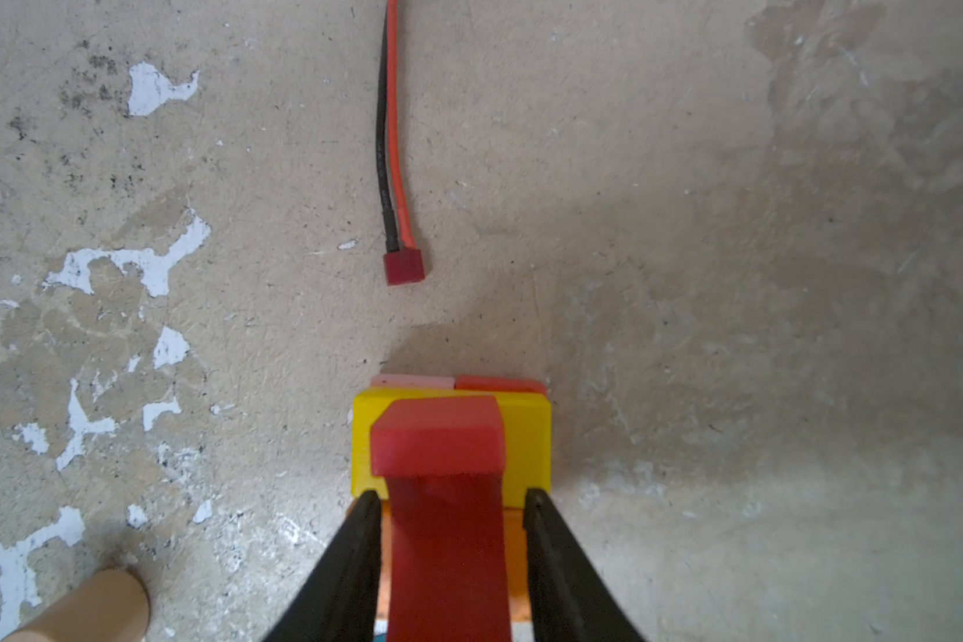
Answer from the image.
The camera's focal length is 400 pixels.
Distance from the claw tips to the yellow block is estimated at 1.4 in.
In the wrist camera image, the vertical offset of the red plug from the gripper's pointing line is 1.3 in up.
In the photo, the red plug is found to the left of the gripper.
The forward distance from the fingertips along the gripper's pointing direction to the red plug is 2.7 in.
